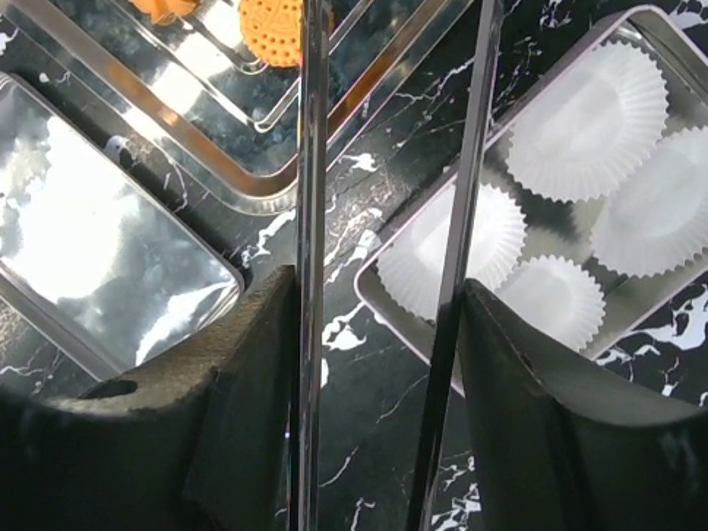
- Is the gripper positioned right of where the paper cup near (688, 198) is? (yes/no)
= No.
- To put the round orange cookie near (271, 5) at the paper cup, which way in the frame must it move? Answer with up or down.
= down
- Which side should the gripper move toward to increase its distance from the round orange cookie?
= right
